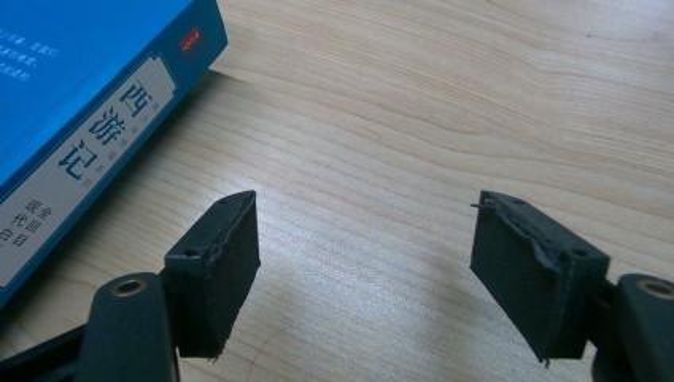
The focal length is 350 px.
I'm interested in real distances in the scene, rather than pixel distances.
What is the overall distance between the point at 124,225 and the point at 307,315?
0.078 metres

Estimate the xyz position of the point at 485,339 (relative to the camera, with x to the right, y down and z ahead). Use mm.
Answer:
(47, 47, 109)

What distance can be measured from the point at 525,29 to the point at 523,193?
9.6 cm

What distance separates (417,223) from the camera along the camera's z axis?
0.127 metres

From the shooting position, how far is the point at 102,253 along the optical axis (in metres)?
0.126

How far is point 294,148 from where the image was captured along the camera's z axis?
14.5 centimetres

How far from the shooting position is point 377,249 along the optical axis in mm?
123

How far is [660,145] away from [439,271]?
10.9 cm

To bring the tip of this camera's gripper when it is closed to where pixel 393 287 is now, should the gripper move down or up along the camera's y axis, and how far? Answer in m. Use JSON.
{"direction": "down", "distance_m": 0.026}

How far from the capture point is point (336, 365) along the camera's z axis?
0.350 feet

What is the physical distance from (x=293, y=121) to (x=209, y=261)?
0.097 metres

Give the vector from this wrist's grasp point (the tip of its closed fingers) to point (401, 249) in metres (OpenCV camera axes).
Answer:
(0.014, 0.014, 0.011)

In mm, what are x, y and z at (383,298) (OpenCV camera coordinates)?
(16, 36, 115)

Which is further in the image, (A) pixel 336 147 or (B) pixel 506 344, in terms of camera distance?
(A) pixel 336 147

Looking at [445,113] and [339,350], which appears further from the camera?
[445,113]

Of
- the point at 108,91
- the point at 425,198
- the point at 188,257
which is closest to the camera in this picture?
the point at 188,257

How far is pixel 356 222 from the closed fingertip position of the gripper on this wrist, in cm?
1.7

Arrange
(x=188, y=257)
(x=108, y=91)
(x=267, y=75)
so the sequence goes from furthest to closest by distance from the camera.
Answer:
(x=267, y=75)
(x=108, y=91)
(x=188, y=257)

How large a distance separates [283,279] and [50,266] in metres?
0.086

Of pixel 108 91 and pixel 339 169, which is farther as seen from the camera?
pixel 339 169

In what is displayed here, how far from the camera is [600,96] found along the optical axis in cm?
15.2

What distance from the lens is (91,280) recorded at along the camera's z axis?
0.121m

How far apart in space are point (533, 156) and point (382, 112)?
0.211 feet

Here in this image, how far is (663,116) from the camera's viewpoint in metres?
0.146

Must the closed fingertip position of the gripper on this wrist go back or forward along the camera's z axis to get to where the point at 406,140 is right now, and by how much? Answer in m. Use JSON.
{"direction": "forward", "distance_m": 0.032}

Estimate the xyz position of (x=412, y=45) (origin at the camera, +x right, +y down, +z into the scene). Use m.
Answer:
(0.038, -0.072, 0.171)

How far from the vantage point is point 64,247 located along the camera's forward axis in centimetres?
12.7
